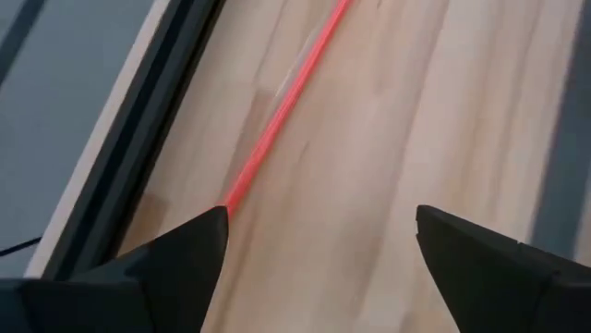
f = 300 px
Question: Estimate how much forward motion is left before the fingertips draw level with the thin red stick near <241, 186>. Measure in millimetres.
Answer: 51 millimetres

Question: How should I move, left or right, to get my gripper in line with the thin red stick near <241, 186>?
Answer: left

